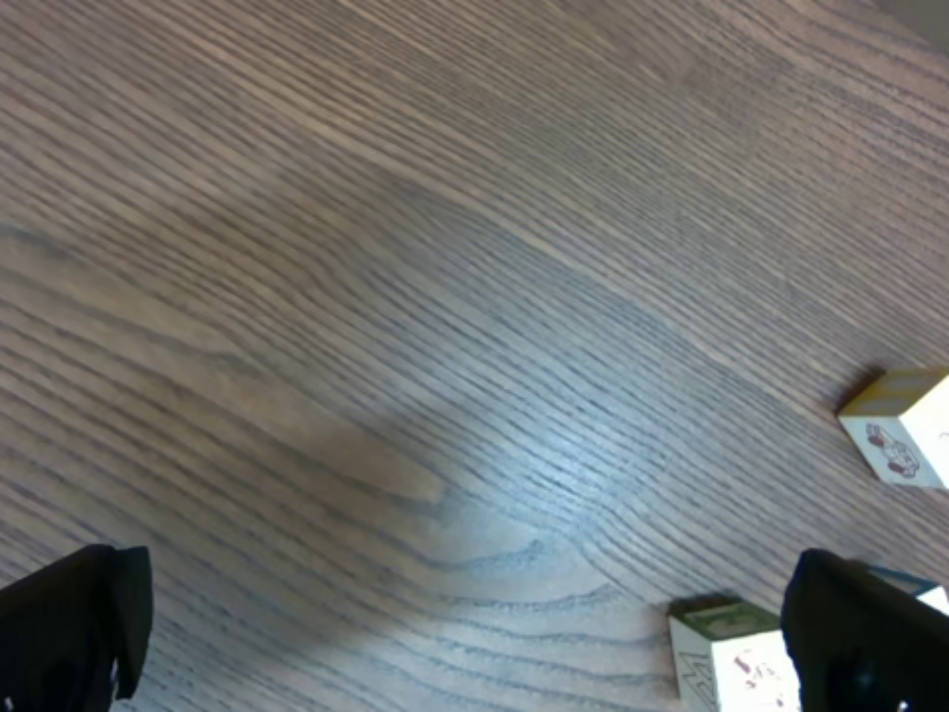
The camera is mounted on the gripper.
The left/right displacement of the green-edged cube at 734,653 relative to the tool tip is 9.0 cm right.
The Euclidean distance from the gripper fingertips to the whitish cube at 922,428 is 19.8 cm.
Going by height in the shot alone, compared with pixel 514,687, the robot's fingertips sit higher.
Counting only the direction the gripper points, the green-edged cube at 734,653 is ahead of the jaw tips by 6.6 cm.
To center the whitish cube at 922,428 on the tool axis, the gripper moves 16.0 cm right and 4.2 cm down.
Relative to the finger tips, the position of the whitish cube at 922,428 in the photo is higher.
